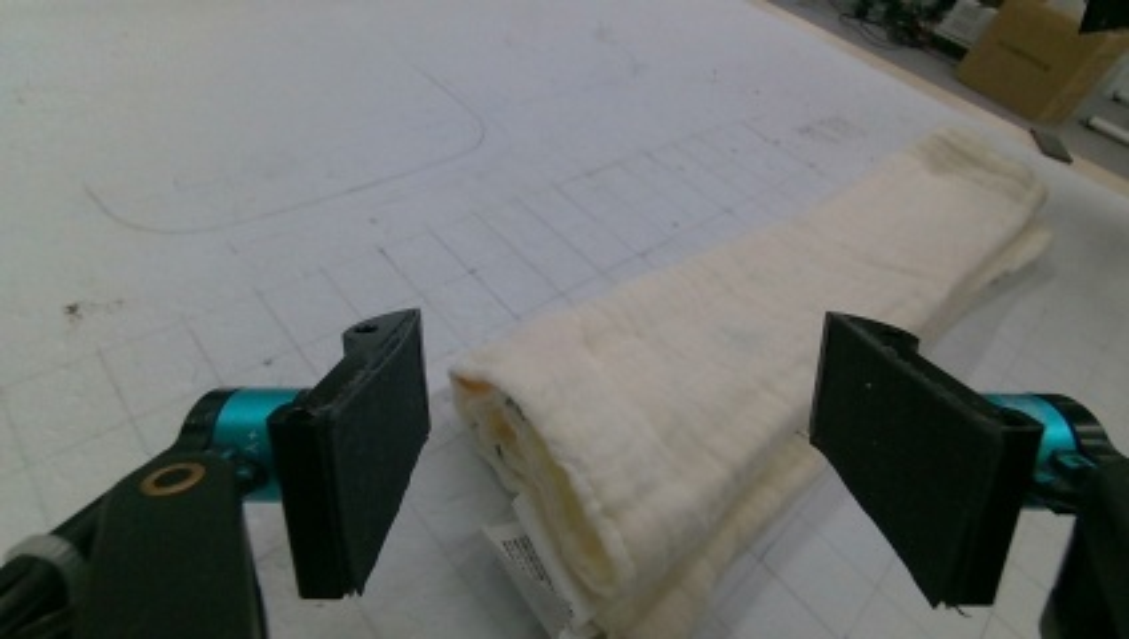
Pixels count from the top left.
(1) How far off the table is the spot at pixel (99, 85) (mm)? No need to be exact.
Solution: approx. 0 millimetres
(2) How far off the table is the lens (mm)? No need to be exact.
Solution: approx. 134 millimetres
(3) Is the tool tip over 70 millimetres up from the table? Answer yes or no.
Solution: no
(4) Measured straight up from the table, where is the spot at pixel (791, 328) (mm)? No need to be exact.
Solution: approx. 21 millimetres
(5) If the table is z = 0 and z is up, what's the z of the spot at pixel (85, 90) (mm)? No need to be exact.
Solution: approx. 0 millimetres
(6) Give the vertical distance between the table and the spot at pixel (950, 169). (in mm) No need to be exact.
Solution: approx. 19 millimetres
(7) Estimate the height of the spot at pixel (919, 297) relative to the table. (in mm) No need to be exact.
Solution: approx. 23 millimetres
